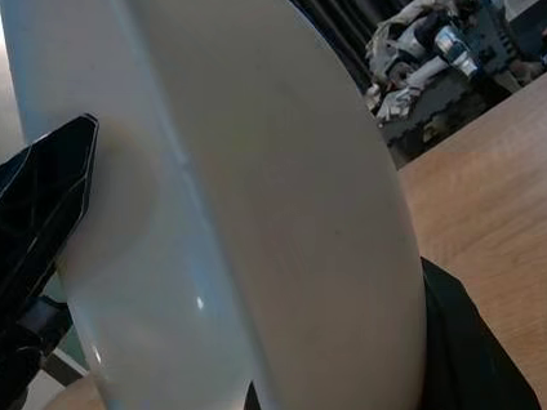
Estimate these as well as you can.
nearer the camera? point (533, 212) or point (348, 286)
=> Point (348, 286)
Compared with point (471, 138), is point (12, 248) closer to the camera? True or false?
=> True
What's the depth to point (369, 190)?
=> About 2.7 inches
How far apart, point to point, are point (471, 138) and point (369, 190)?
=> About 17.3 inches
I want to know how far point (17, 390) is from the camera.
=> About 7.9 inches
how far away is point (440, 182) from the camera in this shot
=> About 17.7 inches
